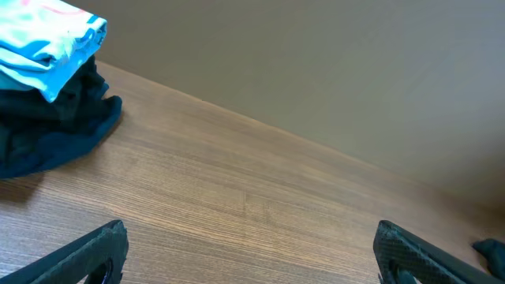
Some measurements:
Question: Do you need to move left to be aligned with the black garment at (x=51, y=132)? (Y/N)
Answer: Y

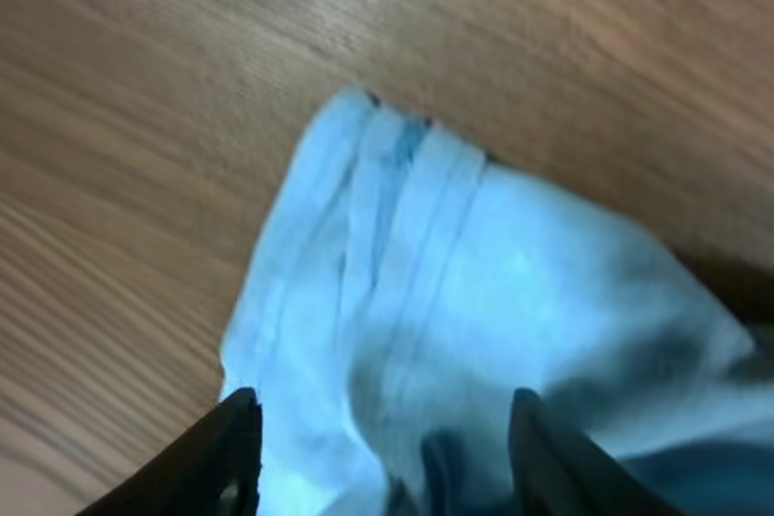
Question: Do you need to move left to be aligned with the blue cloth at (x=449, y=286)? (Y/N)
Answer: N

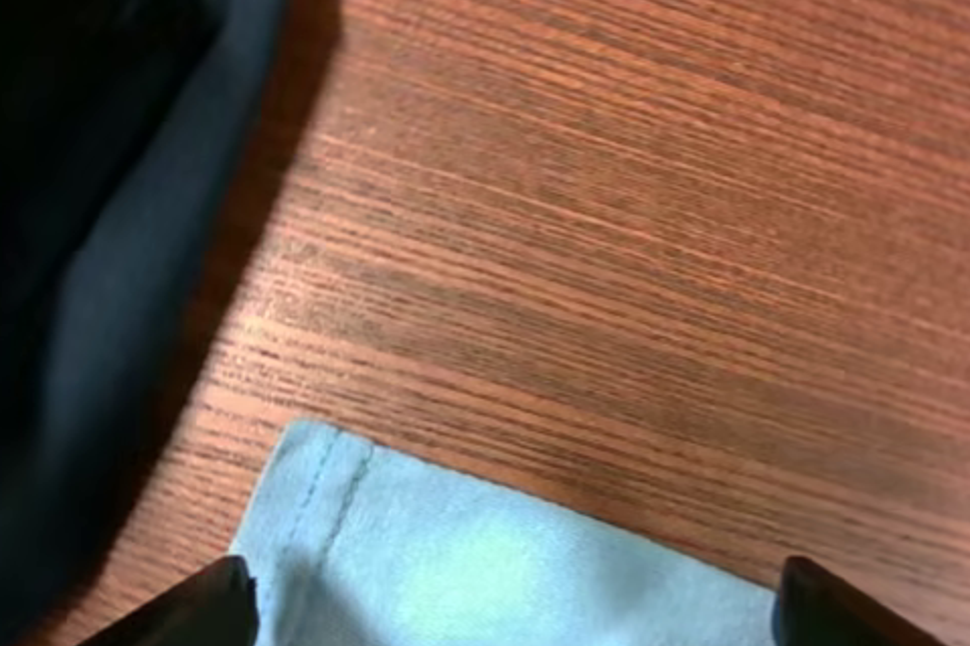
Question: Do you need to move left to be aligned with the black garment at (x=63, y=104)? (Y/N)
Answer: Y

